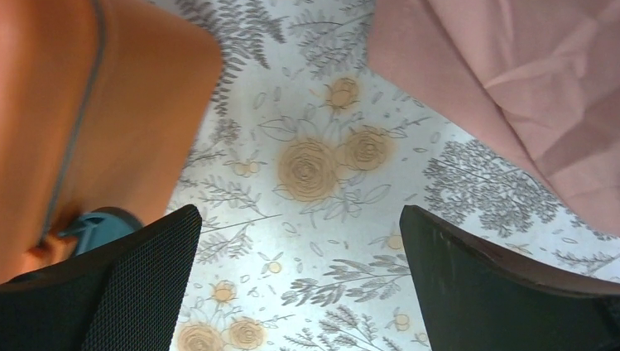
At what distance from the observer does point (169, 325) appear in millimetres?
118

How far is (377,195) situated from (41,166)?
0.186m

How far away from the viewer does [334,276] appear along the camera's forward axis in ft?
0.853

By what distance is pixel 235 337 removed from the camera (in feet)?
0.930

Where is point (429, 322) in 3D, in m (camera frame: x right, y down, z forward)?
(0.040, 0.049, 0.121)

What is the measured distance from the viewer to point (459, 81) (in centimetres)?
20.7

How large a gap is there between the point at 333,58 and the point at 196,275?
189 mm

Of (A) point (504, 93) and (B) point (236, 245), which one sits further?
(B) point (236, 245)

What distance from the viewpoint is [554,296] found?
6.1 centimetres

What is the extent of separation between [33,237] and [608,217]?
24.2cm

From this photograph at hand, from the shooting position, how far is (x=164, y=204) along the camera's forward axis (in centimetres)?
25.1

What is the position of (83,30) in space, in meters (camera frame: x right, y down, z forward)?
(-0.065, -0.042, 0.100)

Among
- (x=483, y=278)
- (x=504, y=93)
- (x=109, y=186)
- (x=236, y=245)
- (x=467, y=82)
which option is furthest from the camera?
(x=236, y=245)

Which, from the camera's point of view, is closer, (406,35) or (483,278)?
(483,278)

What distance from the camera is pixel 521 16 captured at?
0.518ft

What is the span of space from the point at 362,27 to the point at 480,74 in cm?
7.6

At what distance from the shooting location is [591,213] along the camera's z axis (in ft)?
0.579

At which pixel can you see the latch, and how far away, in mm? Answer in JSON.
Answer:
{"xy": [101, 224], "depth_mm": 142}
